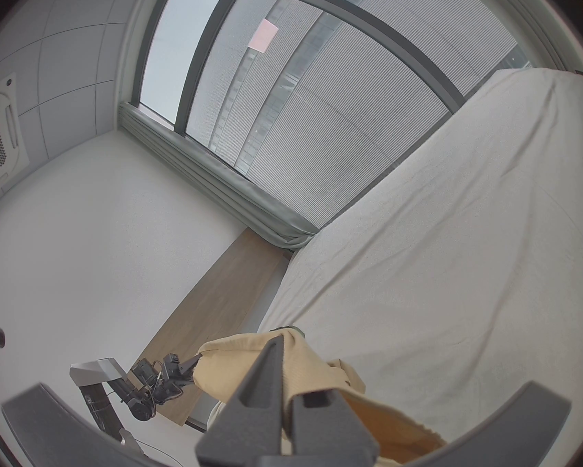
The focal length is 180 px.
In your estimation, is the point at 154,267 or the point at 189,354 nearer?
the point at 189,354

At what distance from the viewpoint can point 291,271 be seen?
127.5cm

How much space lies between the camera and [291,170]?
130.7 centimetres

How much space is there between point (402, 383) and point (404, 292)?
0.20 m

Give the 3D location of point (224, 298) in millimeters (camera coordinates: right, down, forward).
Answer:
(-439, 420, 1073)

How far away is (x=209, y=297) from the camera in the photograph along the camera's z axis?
3.354 feet

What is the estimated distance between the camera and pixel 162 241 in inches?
42.45

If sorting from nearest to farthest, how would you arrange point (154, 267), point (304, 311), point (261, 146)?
1. point (304, 311)
2. point (154, 267)
3. point (261, 146)

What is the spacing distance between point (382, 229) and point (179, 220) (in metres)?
1.36

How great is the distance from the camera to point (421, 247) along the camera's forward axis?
15.87 inches

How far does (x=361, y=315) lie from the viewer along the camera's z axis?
43.3cm

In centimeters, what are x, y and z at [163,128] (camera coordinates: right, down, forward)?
(-114.4, -96.9, 125.7)

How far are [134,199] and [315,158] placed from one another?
144.6 centimetres

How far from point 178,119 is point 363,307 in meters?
1.98

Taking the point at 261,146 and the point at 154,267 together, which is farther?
the point at 261,146

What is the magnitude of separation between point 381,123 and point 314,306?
110.0cm

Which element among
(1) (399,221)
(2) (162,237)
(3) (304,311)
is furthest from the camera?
(2) (162,237)

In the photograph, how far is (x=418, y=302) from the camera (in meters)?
0.31

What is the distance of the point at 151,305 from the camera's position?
818mm

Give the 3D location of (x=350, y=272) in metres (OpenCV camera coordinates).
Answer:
(0.218, 0.141, 0.626)

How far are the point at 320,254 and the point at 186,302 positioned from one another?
86.9 cm

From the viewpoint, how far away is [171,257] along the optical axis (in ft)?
3.45

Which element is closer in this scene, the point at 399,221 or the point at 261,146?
the point at 399,221
